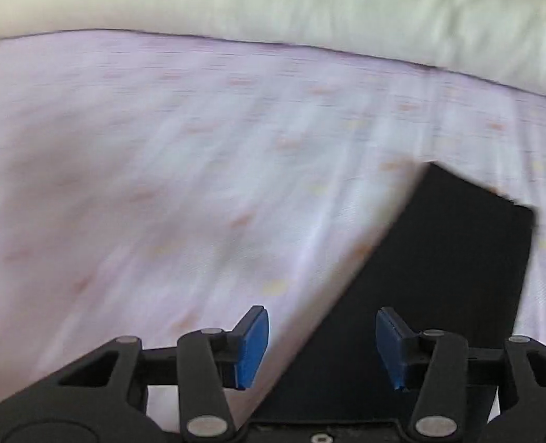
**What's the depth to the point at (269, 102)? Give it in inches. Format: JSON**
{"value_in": 14.5}

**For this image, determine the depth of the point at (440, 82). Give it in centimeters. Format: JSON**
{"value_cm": 36.2}

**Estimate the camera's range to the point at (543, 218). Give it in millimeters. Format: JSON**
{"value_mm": 246}

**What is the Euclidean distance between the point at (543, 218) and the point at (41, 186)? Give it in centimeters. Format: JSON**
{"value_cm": 44.2}

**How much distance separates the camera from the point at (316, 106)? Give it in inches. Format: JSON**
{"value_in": 14.0}

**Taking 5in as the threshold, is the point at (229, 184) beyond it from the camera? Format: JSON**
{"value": true}

